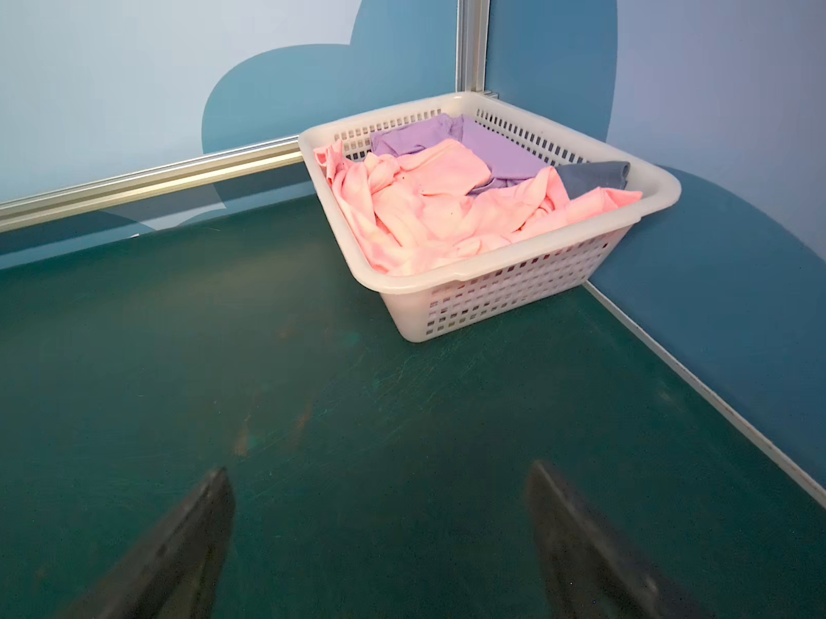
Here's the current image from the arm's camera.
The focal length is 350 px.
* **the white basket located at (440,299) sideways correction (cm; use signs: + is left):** -6
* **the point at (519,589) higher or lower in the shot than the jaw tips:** lower
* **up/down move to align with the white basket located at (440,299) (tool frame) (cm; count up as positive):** -4
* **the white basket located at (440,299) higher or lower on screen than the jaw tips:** higher
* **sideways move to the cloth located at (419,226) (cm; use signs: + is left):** -5
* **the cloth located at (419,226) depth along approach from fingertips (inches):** 10
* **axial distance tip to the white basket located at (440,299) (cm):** 18
